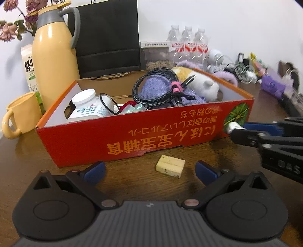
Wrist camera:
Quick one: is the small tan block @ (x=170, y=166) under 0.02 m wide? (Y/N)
N
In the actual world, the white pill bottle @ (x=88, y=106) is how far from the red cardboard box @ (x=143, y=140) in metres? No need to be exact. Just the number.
0.10
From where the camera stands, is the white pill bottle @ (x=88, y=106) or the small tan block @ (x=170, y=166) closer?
small tan block
